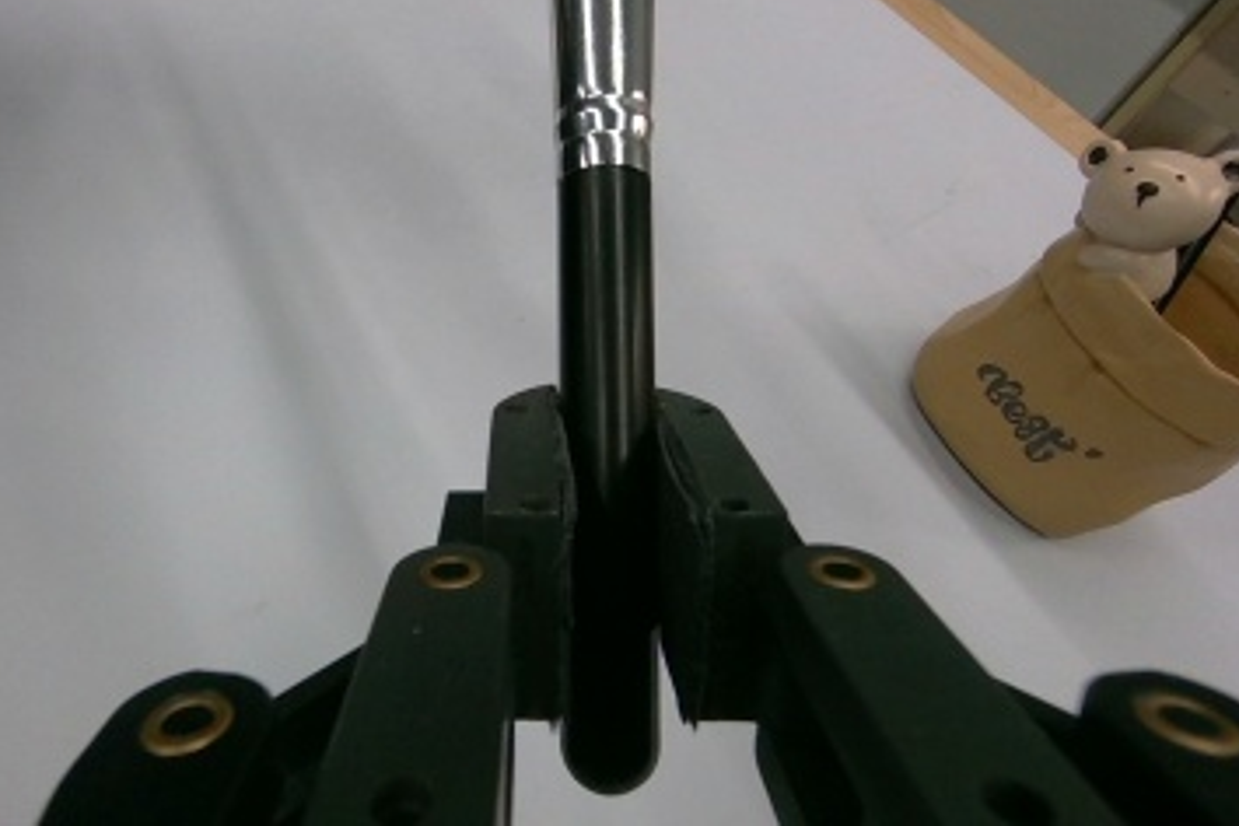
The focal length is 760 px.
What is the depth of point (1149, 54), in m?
1.163
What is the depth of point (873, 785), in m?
0.049
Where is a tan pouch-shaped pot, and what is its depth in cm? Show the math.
Pixel: (1097, 400)
Edges: (1050, 245), (1190, 488)
Apparent span = sqrt((1190 - 1050)^2 + (488 - 245)^2) = 280 px
Actual span ≈ 7.6 cm
Distance = focal length * actual span / apparent span = 760 * 7.6 / 280 = 20.6 cm
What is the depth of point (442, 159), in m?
0.287
